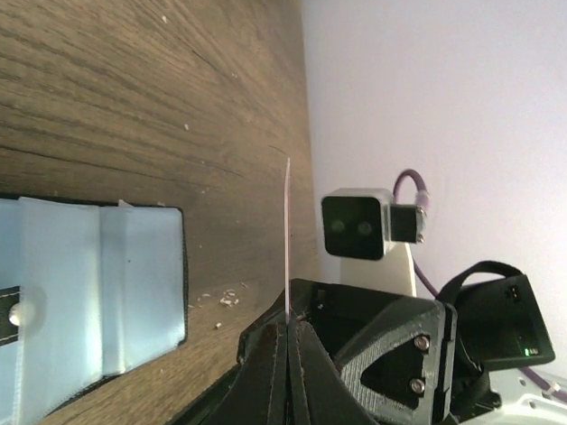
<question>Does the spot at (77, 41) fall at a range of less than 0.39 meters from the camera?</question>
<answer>Yep</answer>
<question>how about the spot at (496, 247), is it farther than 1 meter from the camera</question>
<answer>Nope</answer>
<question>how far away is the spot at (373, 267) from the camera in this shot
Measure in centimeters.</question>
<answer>22.2</answer>
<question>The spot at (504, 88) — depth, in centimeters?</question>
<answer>65.1</answer>
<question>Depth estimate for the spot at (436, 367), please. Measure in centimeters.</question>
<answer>17.5</answer>
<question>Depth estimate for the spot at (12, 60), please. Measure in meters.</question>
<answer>0.167</answer>
